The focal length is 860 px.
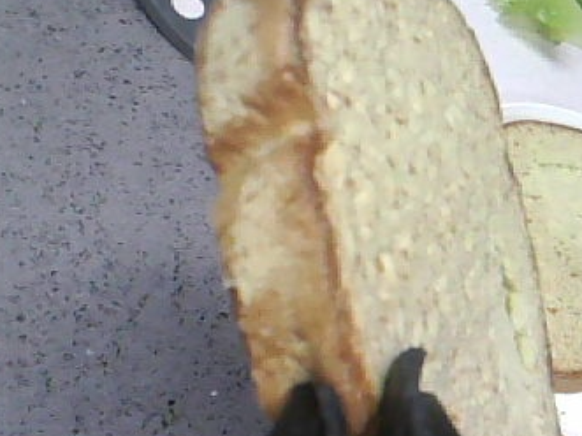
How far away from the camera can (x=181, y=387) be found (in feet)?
1.05

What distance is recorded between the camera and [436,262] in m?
0.14

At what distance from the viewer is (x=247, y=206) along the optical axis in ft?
0.41

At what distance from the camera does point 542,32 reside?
48.9 cm

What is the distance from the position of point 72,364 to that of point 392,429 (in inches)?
8.86

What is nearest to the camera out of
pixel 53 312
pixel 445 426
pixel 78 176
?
pixel 445 426

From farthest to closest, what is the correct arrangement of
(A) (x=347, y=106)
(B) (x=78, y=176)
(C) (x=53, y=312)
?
(B) (x=78, y=176) > (C) (x=53, y=312) > (A) (x=347, y=106)

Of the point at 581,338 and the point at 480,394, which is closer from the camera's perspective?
the point at 480,394

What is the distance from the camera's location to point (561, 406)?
1.185 ft

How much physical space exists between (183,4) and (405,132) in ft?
0.96

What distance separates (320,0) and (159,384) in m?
0.22

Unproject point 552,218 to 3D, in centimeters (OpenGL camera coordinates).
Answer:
(11.9, 0.0, -38.3)

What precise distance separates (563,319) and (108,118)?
21.0cm

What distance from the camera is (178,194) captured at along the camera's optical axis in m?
0.36

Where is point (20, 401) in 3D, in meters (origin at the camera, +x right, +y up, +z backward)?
(-0.091, -0.062, -0.300)

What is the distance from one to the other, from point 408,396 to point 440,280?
0.105 ft

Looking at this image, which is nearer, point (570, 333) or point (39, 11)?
point (570, 333)

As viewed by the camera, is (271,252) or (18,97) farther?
(18,97)

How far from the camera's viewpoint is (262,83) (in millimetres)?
122

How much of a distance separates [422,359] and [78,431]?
8.00 inches

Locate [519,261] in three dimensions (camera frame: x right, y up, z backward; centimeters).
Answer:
(4.5, -0.9, -16.8)

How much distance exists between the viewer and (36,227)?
0.34 m

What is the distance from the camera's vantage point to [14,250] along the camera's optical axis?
0.33 meters
